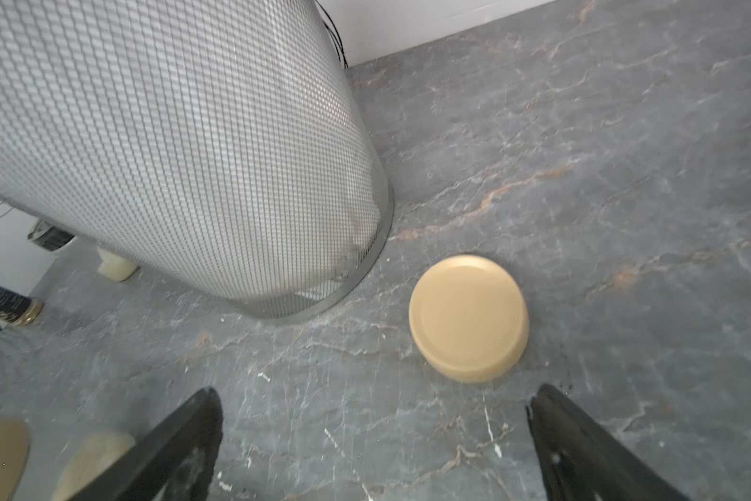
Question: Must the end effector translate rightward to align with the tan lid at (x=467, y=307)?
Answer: Yep.

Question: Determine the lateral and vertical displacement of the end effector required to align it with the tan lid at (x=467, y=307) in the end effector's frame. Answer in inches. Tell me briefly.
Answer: You'd move 2.5in to the right and 2.6in down.

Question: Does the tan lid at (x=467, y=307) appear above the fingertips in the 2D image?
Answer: Yep.

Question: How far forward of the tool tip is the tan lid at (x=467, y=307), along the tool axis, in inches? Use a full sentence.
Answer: Counting only the direction the gripper points, the tan lid at (x=467, y=307) is ahead of the jaw tips by 4.6in.

